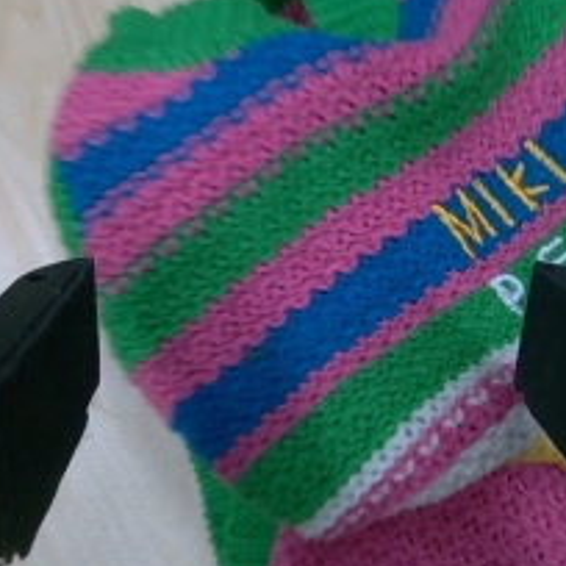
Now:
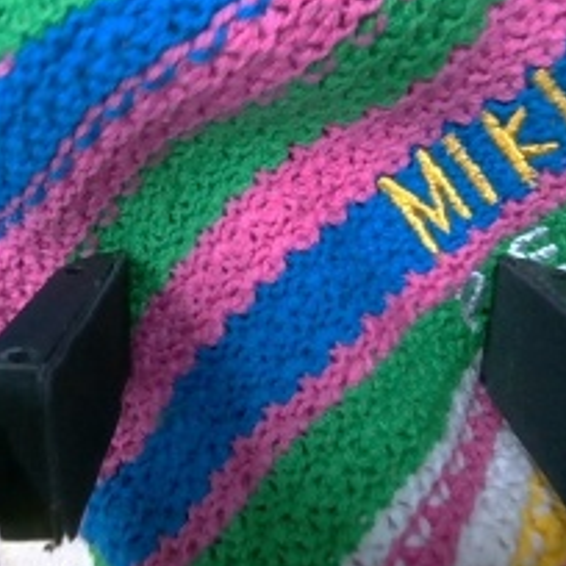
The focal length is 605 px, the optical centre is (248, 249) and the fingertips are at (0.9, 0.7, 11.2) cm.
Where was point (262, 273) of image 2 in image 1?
[341, 266]
